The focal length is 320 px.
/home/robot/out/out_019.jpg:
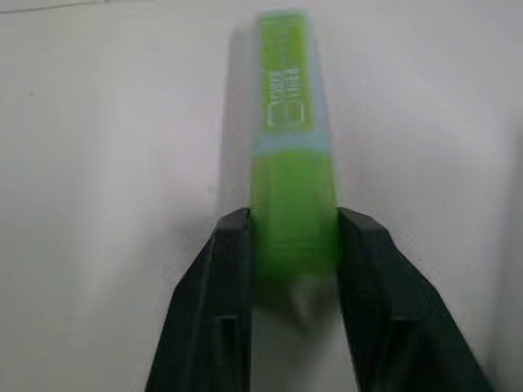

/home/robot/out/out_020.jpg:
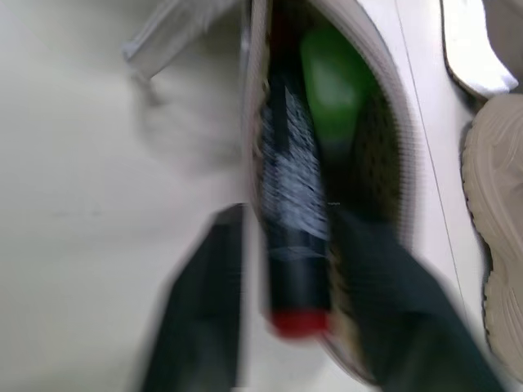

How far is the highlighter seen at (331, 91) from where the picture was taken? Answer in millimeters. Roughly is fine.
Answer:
106 millimeters
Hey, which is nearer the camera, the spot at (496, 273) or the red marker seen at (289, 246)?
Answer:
the red marker seen at (289, 246)
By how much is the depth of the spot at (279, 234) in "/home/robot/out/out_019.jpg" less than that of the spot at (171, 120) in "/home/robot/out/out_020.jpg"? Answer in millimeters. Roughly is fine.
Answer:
58 millimeters
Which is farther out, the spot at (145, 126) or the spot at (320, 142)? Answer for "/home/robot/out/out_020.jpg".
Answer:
the spot at (145, 126)
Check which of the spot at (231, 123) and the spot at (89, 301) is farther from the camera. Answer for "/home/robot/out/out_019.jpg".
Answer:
the spot at (231, 123)
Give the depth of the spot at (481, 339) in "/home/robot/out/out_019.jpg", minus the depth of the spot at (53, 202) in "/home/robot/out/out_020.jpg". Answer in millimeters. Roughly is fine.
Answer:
-24 millimeters
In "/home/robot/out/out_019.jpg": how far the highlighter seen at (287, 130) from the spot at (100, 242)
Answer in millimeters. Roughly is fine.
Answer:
68 millimeters
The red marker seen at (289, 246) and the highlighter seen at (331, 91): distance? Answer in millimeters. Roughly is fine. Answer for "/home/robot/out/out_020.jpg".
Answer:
52 millimeters
